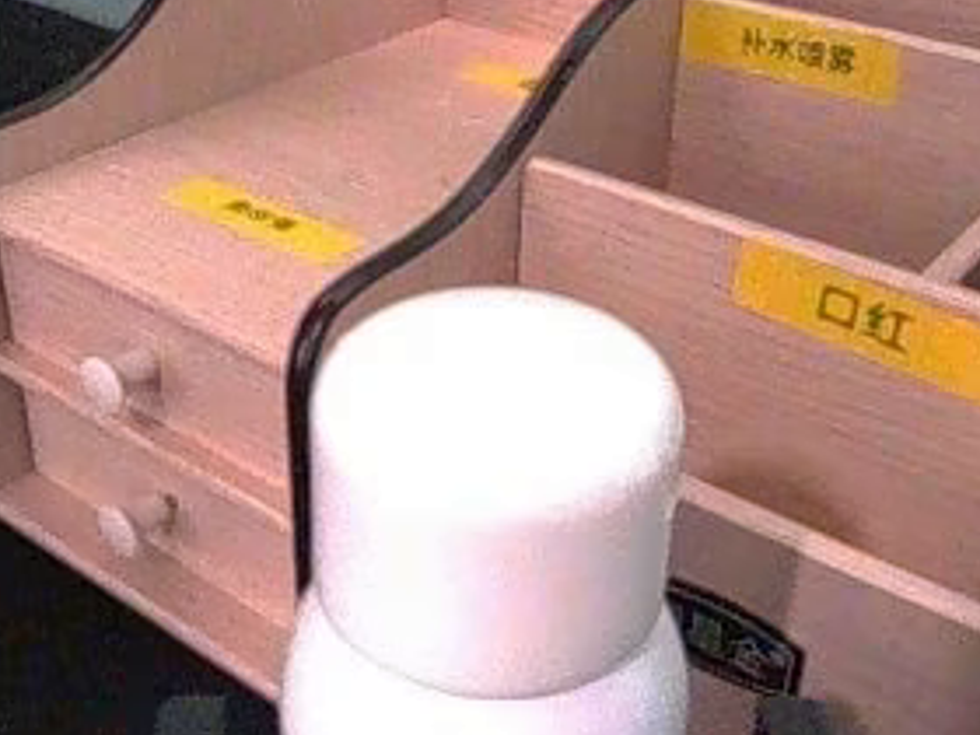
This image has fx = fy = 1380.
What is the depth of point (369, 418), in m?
0.125
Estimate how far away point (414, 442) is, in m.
0.121
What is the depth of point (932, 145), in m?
0.280
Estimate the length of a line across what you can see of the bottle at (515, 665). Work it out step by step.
Actual size ≈ 4.1 cm
Edge pixels: (285, 665), (687, 665)
Apparent size = 687 - 285 = 402 px
